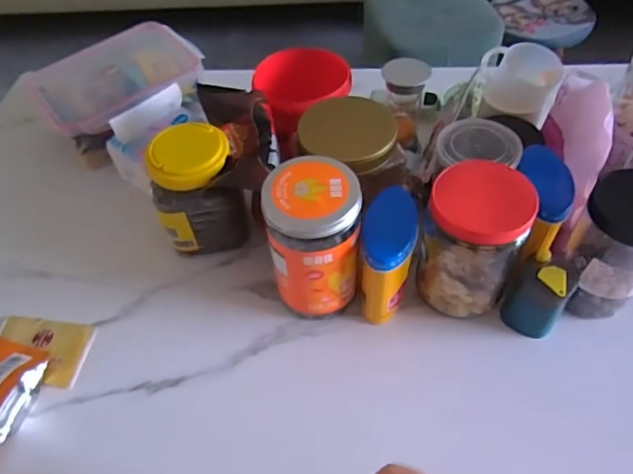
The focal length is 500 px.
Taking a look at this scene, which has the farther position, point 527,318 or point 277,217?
point 527,318

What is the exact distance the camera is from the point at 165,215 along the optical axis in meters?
0.586

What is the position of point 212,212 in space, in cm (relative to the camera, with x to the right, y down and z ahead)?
(-12.4, -3.0, 59.9)

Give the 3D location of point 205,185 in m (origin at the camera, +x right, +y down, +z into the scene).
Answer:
(-0.124, -0.058, 0.558)

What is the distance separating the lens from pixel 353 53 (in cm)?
165.0

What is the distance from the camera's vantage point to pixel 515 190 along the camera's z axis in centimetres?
46.8

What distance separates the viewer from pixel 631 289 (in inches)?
20.87

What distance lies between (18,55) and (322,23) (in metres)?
1.252

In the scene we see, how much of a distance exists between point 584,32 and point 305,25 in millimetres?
886

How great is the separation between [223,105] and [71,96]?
1.011 feet

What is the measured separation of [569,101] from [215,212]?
42.9cm

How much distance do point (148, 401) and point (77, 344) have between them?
0.117 metres

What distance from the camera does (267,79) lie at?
0.680 metres

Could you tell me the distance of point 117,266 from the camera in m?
0.657

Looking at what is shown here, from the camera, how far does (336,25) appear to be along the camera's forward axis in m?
1.766

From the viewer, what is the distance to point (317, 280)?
519mm

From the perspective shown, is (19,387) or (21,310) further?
(21,310)

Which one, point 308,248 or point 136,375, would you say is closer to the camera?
point 308,248

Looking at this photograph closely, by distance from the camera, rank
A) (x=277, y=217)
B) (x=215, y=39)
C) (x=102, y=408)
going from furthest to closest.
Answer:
(x=215, y=39), (x=102, y=408), (x=277, y=217)

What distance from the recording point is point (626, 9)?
1.706 metres

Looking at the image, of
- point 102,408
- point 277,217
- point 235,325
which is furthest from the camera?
point 235,325

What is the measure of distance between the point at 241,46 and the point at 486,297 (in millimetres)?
1389

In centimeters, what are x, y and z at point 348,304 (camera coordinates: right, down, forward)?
(3.7, 8.0, 59.4)
